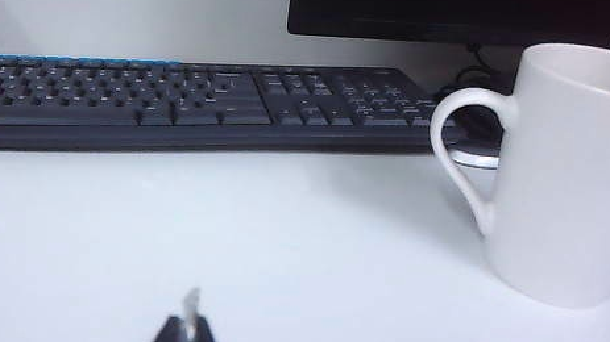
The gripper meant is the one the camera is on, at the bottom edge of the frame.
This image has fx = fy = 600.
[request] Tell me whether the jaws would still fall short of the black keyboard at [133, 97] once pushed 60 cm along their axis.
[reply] nope
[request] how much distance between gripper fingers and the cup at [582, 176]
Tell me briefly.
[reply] Around 25.5 cm to the cup at [582, 176].
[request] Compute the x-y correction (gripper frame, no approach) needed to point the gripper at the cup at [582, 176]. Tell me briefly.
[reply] Shift 16.7 cm right and 9.3 cm down.
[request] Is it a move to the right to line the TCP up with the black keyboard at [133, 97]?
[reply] nope
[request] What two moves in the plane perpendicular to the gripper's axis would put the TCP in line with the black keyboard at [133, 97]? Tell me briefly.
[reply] It's 8.0 cm left and 13.9 cm down.
